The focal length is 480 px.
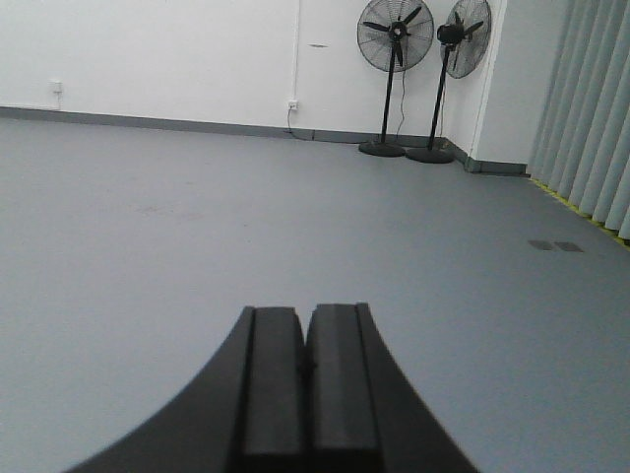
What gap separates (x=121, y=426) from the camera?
1.25m

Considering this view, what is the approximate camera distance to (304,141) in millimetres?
4179

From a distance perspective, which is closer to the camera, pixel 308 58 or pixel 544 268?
pixel 544 268

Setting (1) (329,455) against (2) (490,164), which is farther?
(2) (490,164)

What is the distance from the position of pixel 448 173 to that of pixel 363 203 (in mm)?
1010

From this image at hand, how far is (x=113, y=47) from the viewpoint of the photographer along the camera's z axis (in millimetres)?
3962

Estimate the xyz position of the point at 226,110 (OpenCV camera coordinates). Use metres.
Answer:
(-0.646, -0.891, 4.151)

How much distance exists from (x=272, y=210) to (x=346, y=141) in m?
1.77

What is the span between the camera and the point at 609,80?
2657 millimetres

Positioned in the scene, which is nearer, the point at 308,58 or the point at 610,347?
the point at 610,347

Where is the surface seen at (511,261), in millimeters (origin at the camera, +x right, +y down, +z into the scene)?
(970, 213, 2287)

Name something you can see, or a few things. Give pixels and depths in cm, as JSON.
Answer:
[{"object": "grey skirting board", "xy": [148, 120], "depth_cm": 418.0}, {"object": "white wall", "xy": [148, 48], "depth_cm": 396.7}, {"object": "wall socket", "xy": [293, 102], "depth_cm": 412.4}, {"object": "plain grey floor", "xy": [148, 226], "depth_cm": 239.0}, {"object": "yellow floor strip", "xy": [581, 212], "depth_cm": 289.5}]

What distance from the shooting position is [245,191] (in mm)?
2921

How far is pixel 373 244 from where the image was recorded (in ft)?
7.73

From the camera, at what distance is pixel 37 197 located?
8.634 feet

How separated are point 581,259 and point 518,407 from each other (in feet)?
4.03

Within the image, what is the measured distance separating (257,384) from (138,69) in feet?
14.17

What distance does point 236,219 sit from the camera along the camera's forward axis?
254.2cm
